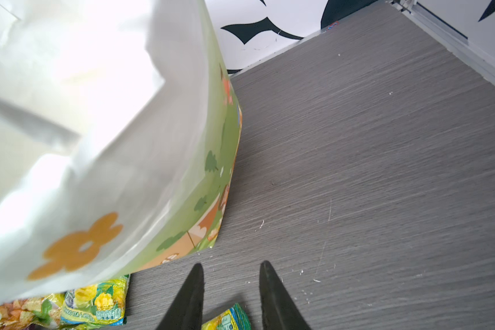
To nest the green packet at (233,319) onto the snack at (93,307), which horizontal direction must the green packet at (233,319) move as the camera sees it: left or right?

left

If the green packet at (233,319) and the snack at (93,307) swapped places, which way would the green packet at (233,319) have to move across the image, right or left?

left

